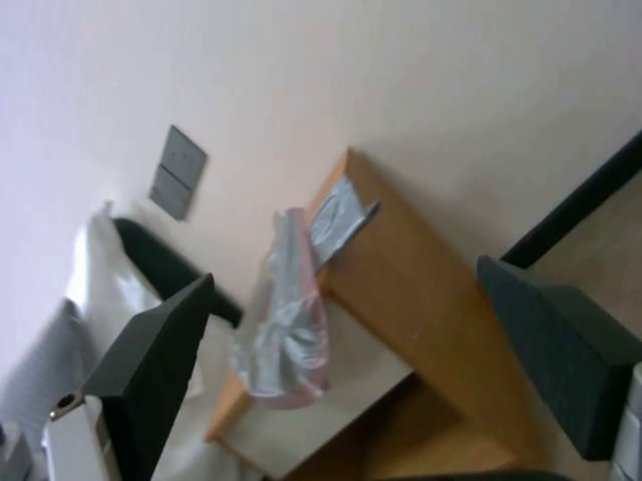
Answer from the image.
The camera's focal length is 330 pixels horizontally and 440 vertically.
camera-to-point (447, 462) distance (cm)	60.1
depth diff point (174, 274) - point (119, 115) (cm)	12.5
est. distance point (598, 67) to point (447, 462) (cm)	57.4
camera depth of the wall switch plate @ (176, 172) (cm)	75.5
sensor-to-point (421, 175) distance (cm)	66.3
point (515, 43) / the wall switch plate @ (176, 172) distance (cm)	70.7
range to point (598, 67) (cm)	53.2
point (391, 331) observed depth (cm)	41.8
